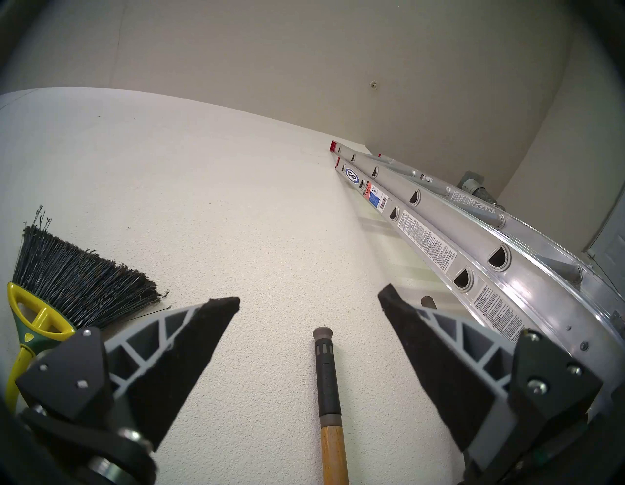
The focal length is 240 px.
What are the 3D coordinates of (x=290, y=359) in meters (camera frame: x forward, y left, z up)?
(0.443, 0.035, -0.235)

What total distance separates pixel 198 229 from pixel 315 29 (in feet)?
5.684

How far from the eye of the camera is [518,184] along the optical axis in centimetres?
223.3

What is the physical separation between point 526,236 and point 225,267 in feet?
2.684

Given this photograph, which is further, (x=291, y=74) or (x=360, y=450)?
(x=291, y=74)

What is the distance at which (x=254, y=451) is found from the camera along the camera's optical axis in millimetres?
306

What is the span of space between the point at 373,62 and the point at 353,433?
2162mm

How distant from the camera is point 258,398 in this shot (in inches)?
14.64

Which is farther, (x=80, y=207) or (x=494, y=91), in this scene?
(x=494, y=91)

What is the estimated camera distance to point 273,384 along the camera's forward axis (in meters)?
0.398

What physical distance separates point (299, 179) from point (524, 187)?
256.2 centimetres

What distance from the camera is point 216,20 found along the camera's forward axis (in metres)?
1.407

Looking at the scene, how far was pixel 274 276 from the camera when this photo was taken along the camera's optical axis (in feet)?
1.965

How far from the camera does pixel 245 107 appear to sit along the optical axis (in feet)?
6.030

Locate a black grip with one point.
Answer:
(327,380)

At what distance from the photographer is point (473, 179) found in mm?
2351

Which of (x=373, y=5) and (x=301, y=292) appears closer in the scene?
(x=301, y=292)

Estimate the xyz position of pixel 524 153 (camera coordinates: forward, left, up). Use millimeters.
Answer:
(2161, -2328, 905)
